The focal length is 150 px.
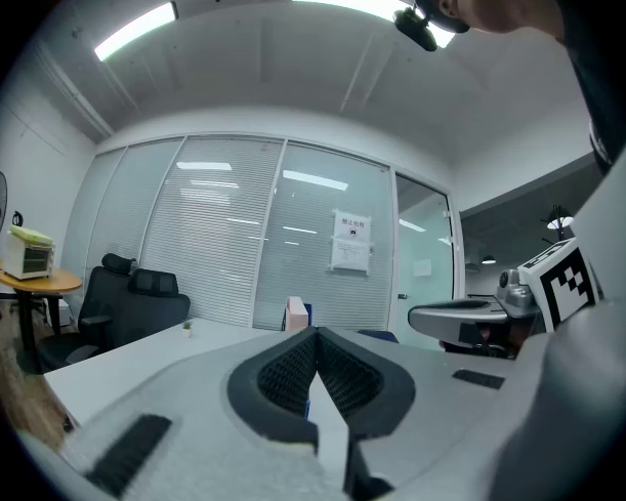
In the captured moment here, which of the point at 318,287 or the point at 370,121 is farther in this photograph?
the point at 370,121

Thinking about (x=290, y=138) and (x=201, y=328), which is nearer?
(x=201, y=328)

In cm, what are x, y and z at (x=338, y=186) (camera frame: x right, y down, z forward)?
(22.4, -56.0, 129.0)

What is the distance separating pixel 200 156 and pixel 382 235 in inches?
72.23

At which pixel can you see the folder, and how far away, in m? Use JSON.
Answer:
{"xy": [294, 312], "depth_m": 0.297}

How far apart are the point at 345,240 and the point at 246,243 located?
75.7 cm

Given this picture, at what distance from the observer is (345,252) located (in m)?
1.190

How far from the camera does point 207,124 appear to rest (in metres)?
1.189

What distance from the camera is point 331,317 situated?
1.099 meters

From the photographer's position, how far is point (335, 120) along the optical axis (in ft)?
4.723

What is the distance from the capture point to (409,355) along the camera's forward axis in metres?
0.059

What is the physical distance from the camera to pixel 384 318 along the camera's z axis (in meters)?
1.169

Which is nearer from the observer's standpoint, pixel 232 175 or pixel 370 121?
pixel 232 175

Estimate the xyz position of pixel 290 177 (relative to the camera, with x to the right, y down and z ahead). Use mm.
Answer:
(-191, -615, 1226)

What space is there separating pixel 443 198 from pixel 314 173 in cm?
176.3

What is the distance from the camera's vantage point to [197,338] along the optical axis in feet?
2.056

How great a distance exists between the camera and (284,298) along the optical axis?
1063mm

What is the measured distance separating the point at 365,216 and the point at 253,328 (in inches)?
49.13
